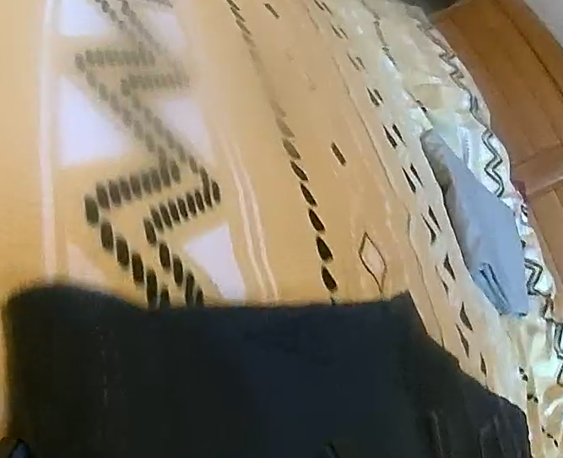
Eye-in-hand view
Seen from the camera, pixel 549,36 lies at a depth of 145.9 cm.
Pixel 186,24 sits 30.5 cm from the camera.
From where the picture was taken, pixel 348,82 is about 66.7 cm away.
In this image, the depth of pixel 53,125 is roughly 15.8 cm.
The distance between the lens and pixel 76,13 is 20.5 cm.
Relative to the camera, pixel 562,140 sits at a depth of 137.0 cm.
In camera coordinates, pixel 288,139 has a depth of 35.4 cm.
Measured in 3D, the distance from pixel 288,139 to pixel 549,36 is 153.6 cm.
